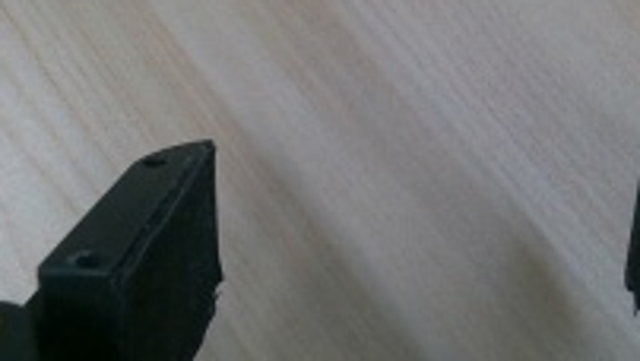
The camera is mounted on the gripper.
[request] Does the point at (248, 334) fall at a range of less than 7.9 centimeters from the camera?
[reply] nope
[request] Does the point at (499, 261) fall at a range of less than 20 centimeters from the camera?
[reply] yep
[request] Does the point at (267, 280) fall at a range of less than 20 centimeters from the camera?
[reply] yep
[request] Does the point at (83, 302) fall at a range of less than 8.4 centimeters from the camera?
[reply] yep
[request] Does the point at (232, 340) fall at a range of less than 30 centimeters from the camera?
[reply] yep
[request] Does the point at (156, 64) fall at a range of less than 9 centimeters from the camera?
[reply] nope
[request] Roughly how far is the point at (499, 261) from the point at (191, 330) in the actual scene?
[reply] about 6.0 centimeters
[request] how about the point at (191, 330), is it farther than 20 centimeters from the camera
[reply] nope
